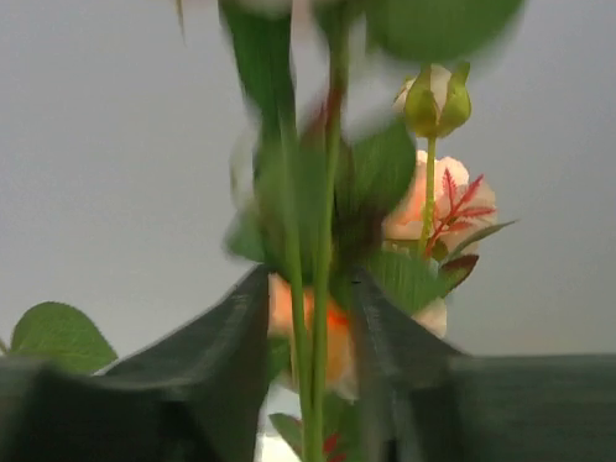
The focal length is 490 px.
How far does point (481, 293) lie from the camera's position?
0.573m

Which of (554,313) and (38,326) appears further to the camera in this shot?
(554,313)

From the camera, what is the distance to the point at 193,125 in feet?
1.720

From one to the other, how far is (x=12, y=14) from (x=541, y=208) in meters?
0.590

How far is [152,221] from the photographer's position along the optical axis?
57.2 centimetres

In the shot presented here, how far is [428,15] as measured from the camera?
11.1cm

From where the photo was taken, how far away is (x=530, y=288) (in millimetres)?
564

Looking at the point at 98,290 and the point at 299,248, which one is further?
the point at 98,290

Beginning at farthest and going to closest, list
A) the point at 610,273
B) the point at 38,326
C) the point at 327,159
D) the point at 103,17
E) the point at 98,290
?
the point at 98,290, the point at 610,273, the point at 103,17, the point at 38,326, the point at 327,159

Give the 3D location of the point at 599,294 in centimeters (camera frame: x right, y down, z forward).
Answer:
(34.5, 7.6, 55.9)

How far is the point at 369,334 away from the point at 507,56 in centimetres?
46.6

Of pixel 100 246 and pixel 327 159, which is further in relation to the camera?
pixel 100 246

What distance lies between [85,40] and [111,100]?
6.4 cm

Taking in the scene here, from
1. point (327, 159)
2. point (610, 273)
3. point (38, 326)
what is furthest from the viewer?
point (610, 273)

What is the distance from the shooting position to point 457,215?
18.7 cm

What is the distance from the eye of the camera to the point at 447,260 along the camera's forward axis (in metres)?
0.190

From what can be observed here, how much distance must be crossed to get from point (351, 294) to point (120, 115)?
479 mm

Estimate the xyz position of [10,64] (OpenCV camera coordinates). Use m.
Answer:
(-0.311, -0.174, 0.511)

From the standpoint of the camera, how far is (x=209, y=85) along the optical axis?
506 mm

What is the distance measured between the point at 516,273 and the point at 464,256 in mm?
410

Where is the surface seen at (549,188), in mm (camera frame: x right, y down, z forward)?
(266, -47, 518)

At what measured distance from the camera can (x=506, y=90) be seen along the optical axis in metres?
0.484

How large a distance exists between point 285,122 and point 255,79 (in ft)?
0.042
